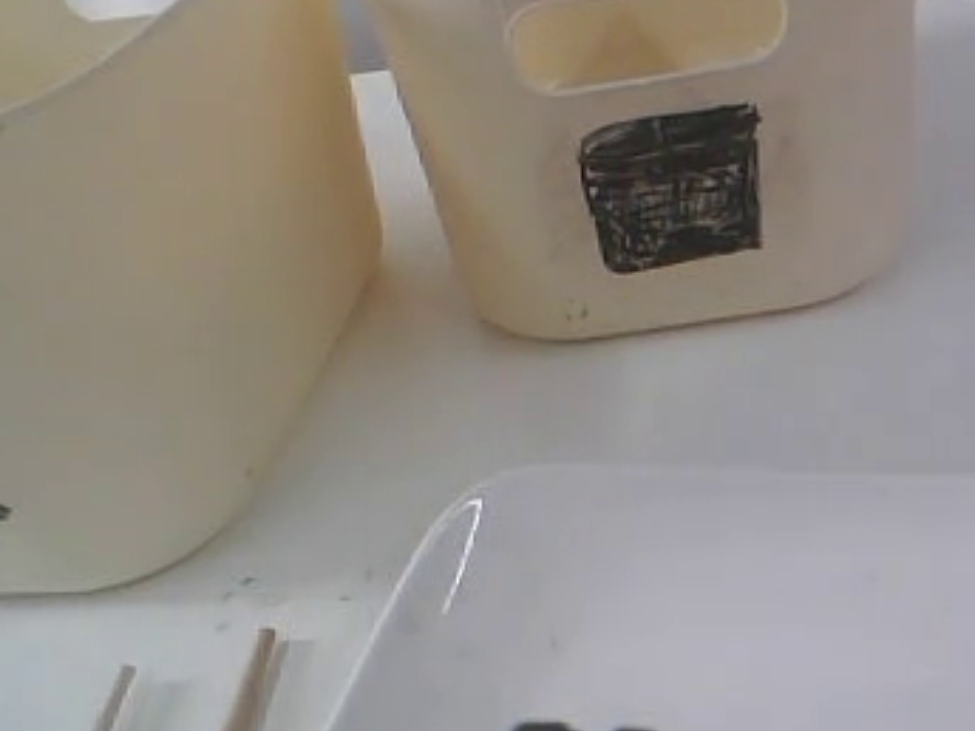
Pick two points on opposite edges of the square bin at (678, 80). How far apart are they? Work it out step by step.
Real span ≈ 15.7 cm
Edges: (395, 82), (914, 82)
Span in the image = 914 - 395 = 519 px
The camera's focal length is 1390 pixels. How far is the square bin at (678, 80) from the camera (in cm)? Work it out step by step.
Distance from the camera = focal length * real span / span in the image = 1390 * 15.7 / 519 = 42.0 cm
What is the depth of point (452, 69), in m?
0.41
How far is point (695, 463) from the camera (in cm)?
41.2
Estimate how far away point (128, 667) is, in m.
0.39
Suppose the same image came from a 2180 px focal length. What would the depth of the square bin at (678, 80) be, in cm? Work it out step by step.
Distance from the camera = focal length * real span / span in the image = 2180 * 15.7 / 519 = 65.9 cm
